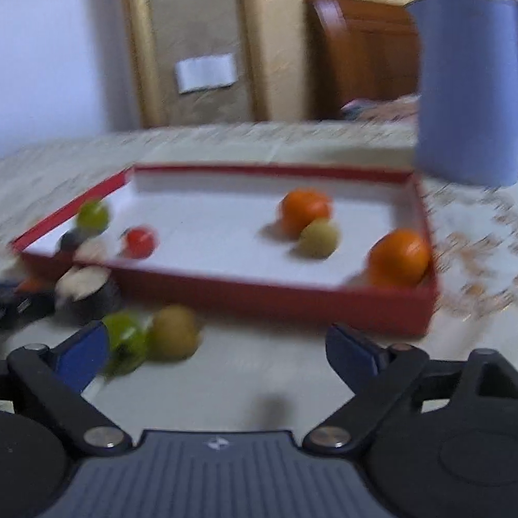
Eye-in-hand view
**Question:** To widen the gap between the small red tomato at pixel (140, 239) and the blue kettle at pixel (476, 125), which way in the picture should the small red tomato at pixel (140, 239) be slid, left or right?
**Answer:** left

**Question:** Listing the small orange at pixel (398, 260) and the yellow-green round fruit at pixel (318, 242) by position from left to right, someone accidentally reversed the order. Which ended up first, the yellow-green round fruit at pixel (318, 242) or the small orange at pixel (398, 260)?
**Answer:** the small orange

**Question:** If I flick the small red tomato at pixel (140, 239) sideways toward whichever left-or-right border of the image is closest, does it go right or left?
**Answer:** left

**Question:** For someone standing in front of the camera and facing it, is the blue kettle at pixel (476, 125) to their left or right?
**Answer:** left

**Question:** To pan the camera from the yellow-green round fruit at pixel (318, 242) toward the small orange at pixel (398, 260), which way should it not turn, left or right?
**Answer:** left

**Question:** Rebuilding this photo as paper cutout layers, should the small red tomato at pixel (140, 239) be placed in front of the small orange at pixel (398, 260)?
**Answer:** no

